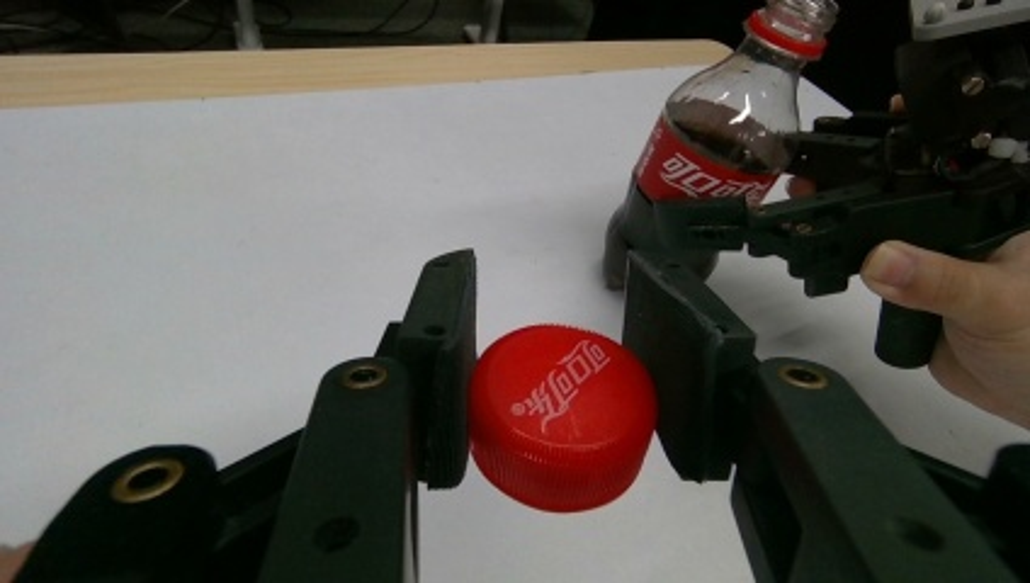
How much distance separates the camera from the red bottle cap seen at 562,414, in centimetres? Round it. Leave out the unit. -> 8
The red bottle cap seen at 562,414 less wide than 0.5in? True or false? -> false
